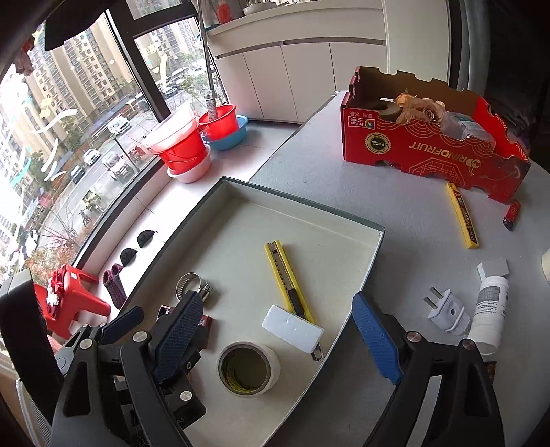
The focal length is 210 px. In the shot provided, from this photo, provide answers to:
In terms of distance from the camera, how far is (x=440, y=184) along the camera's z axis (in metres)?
0.226

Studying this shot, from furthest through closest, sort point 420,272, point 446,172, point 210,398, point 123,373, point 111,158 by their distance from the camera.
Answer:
1. point 111,158
2. point 446,172
3. point 420,272
4. point 210,398
5. point 123,373

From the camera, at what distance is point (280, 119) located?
1.324 metres

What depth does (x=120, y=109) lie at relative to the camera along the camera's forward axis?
89.7 centimetres

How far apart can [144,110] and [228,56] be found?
66.6 centimetres

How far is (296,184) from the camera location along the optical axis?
10.95 inches

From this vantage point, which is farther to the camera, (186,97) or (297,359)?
(186,97)

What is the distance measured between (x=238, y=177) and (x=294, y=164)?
94.3cm

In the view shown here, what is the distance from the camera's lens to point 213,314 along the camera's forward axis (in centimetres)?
19.9

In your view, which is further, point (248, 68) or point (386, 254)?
point (248, 68)

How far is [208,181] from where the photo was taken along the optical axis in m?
1.228

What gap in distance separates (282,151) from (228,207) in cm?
13.3

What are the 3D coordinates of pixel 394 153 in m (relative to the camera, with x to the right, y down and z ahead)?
(0.153, -0.106, 0.233)

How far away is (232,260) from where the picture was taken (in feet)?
0.755

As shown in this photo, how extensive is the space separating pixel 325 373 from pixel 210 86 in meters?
1.555

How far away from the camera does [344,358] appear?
0.155 m

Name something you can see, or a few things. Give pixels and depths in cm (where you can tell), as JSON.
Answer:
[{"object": "white plug", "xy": [447, 313], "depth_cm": 13.3}, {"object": "yellow utility knife", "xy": [287, 279], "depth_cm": 19.5}, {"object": "white block", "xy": [292, 328], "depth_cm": 16.2}, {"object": "red cardboard carton", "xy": [429, 151], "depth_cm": 20.2}, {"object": "white bottle", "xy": [490, 309]}, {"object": "table", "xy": [395, 213], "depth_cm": 22.1}]

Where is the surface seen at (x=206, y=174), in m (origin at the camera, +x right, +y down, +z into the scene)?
(-0.458, -0.392, 1.276)
